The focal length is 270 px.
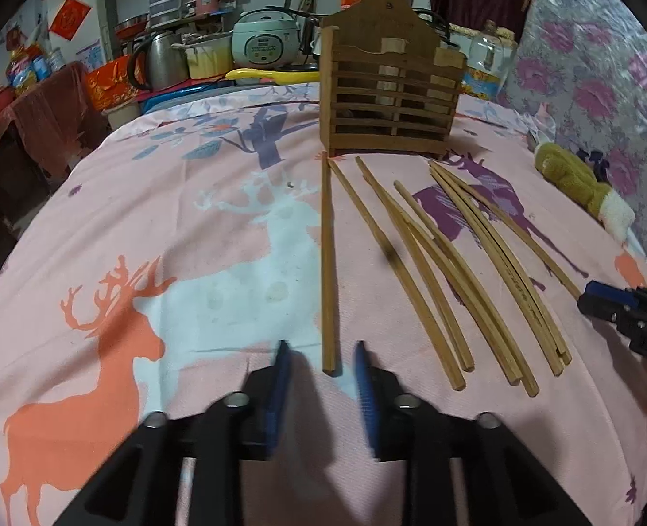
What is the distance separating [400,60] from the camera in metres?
0.200

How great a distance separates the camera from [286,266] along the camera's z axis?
161 millimetres

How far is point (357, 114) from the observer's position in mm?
243

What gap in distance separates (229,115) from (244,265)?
322mm

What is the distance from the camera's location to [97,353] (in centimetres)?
10.9

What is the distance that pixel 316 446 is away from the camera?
9.5 centimetres

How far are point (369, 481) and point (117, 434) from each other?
121 millimetres

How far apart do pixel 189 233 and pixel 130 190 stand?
0.392 ft

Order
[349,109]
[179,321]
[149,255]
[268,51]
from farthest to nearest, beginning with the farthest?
[268,51], [349,109], [149,255], [179,321]

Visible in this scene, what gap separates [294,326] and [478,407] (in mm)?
105

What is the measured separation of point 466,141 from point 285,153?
26.7 centimetres

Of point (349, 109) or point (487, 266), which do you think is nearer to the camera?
point (487, 266)

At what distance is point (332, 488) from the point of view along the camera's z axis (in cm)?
8.3

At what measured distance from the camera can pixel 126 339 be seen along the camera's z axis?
0.118 m

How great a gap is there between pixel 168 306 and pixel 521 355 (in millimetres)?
208

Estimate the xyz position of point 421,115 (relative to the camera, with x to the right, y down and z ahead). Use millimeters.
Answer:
(103, -158, 246)

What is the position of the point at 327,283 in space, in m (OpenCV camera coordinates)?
(0.002, 0.012, 0.153)

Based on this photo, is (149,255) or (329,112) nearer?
(149,255)

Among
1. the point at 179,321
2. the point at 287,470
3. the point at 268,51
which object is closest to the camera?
the point at 287,470

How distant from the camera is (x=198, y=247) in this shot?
166 mm

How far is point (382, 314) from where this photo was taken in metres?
0.142

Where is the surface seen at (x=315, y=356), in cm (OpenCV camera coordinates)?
(-0.4, 4.4, 12.4)

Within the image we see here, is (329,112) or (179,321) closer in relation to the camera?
(179,321)
